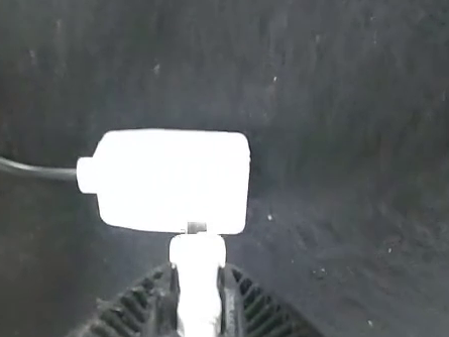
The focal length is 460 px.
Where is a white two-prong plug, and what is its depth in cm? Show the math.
Location: (200, 314)
Opposite edges: (177, 316), (222, 316)
Size in pixels = 222 - 177 = 45 px
True size ≈ 1.2 cm
Depth = focal length * true size / size in pixels = 460 * 1.2 / 45 = 12.3 cm
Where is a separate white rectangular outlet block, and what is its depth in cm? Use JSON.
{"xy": [174, 178], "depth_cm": 14.1}
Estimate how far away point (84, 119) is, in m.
0.151
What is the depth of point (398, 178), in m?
0.159
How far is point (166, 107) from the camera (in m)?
0.148
